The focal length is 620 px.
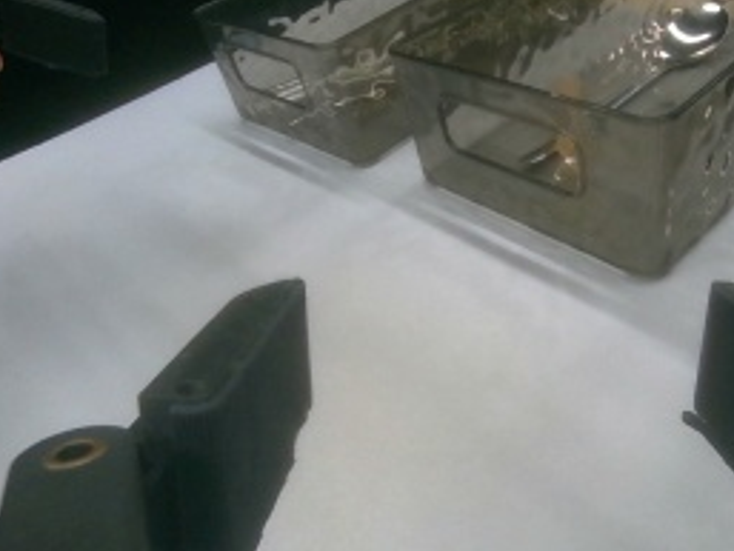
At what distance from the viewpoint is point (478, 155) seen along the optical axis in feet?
0.97

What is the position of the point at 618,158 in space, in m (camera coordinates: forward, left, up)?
(0.219, -0.093, 0.043)

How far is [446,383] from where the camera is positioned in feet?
0.78

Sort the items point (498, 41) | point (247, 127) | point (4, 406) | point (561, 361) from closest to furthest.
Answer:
point (561, 361), point (4, 406), point (498, 41), point (247, 127)

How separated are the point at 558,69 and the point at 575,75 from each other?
0.054 ft

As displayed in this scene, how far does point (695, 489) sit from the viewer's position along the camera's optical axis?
17.9cm

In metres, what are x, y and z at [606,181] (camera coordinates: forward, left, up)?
(0.230, -0.093, 0.036)

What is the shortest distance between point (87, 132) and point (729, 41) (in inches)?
18.80

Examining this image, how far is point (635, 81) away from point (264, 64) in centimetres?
23.0

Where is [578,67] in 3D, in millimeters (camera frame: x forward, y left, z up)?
(391, -138, 136)

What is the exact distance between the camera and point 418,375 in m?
0.25

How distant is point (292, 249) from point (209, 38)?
0.614ft

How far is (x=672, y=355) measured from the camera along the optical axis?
0.22 metres

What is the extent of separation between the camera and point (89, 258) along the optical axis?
376mm

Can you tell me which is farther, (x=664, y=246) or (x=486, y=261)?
(x=486, y=261)

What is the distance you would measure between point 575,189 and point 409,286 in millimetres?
86

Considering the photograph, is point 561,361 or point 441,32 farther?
point 441,32

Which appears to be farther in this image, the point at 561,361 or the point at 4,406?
the point at 4,406

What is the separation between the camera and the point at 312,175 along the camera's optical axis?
0.38 metres

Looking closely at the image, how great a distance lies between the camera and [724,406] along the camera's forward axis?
83 mm

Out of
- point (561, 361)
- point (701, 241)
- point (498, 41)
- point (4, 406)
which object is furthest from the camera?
point (498, 41)

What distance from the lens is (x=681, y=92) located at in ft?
1.13
